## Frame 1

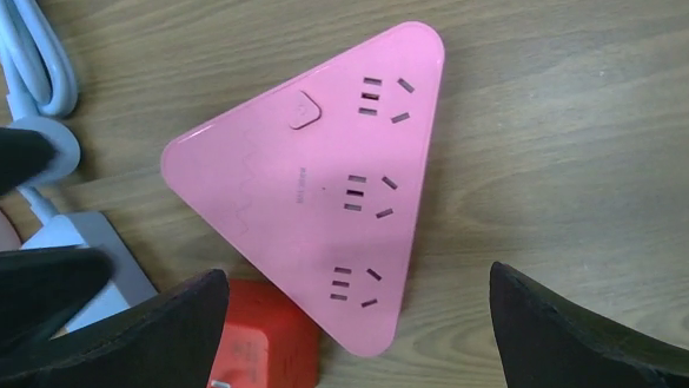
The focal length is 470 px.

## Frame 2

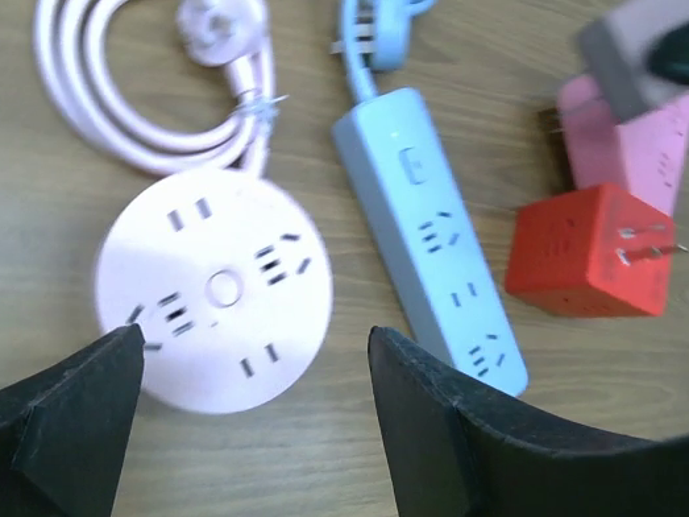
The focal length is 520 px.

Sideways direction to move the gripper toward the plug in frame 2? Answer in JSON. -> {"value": "left"}
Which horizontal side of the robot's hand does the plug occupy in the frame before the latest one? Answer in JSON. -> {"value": "left"}
